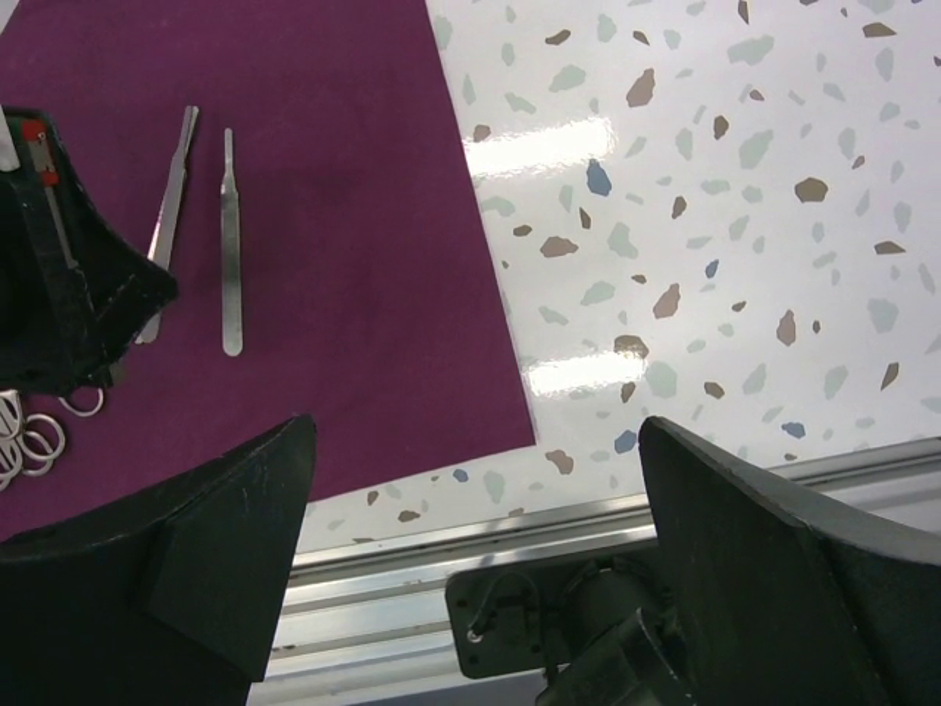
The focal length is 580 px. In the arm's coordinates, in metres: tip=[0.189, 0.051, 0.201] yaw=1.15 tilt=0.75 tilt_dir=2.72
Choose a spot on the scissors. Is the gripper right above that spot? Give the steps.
Scissors: at (31, 452)
Where the gripper would land: (480, 352)
Offset right in the picture ≈ -0.268 m
Offset up in the picture ≈ -0.057 m
Picture right, in the arm's axes = (cos(yaw), sin(yaw)) = (cos(1.15), sin(1.15)) = (0.408, 0.913)
Picture up, in the arm's axes = (-sin(yaw), cos(yaw)) = (-0.913, 0.408)
Move = offset right × picture right + offset up × picture up = -0.268 × (0.408, 0.913) + (-0.057) × (-0.913, 0.408) = (-0.057, -0.268) m
New position = tip + move = (0.189, 0.051) + (-0.057, -0.268) = (0.132, -0.217) m
Length of the move = √((-0.057)² + (-0.268)²) = 0.274 m
Lined up (within 0.02 m)? 0.274 ≥ 0.02, so no
